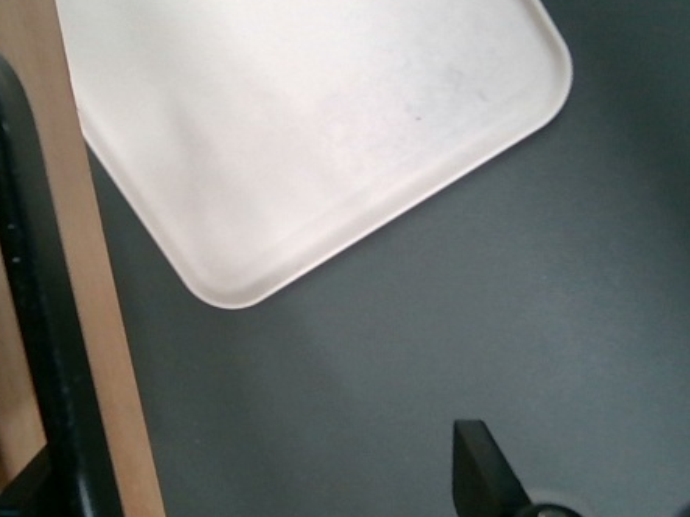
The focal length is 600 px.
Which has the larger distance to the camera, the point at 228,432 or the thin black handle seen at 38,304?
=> The point at 228,432
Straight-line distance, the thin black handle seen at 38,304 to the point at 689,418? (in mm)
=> Approx. 419 millimeters
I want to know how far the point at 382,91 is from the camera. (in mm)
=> Approx. 360 millimeters
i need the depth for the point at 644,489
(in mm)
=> Approx. 420 millimeters
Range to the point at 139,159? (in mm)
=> Approx. 372 millimeters
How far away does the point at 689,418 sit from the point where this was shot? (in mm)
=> Approx. 406 millimeters
